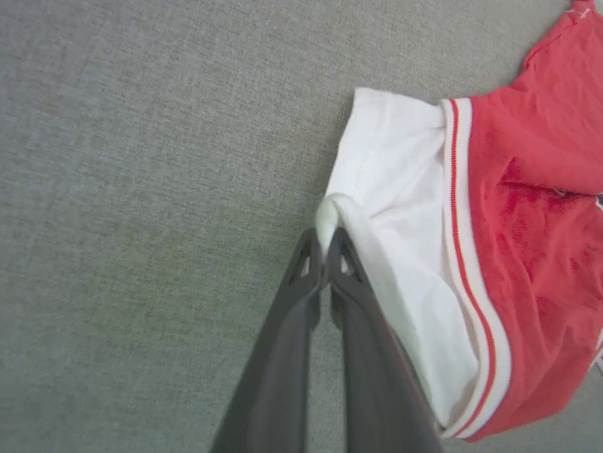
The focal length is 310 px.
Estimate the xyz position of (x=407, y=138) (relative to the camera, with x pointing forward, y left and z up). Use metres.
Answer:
(0.156, -0.055, 0.045)

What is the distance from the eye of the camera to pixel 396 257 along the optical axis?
0.428 feet

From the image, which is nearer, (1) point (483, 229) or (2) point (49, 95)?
(2) point (49, 95)

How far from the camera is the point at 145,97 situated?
0.413ft

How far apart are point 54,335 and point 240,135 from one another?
0.101 m

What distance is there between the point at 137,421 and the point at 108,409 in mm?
11

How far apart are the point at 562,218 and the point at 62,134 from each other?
25.7cm

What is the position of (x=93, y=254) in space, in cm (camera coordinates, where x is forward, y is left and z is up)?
(11.3, 7.5, -1.0)

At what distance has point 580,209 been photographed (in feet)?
0.609

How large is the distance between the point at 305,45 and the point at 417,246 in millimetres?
116

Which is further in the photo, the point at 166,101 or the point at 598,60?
the point at 598,60

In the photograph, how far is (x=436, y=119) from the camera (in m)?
0.164

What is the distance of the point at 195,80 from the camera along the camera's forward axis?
134mm

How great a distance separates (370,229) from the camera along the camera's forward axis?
0.384ft

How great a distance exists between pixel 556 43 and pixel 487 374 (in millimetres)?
251

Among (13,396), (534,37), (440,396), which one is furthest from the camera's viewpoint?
(534,37)

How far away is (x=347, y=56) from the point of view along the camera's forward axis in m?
0.162

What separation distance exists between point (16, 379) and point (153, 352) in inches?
1.71

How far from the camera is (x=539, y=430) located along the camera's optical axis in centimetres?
18.6

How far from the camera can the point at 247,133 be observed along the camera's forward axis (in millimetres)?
138

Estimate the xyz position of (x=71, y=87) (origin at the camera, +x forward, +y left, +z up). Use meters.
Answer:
(0.118, 0.089, 0.054)

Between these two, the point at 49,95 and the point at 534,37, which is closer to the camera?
the point at 49,95

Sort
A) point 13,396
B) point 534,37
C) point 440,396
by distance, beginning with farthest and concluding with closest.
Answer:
point 534,37
point 440,396
point 13,396
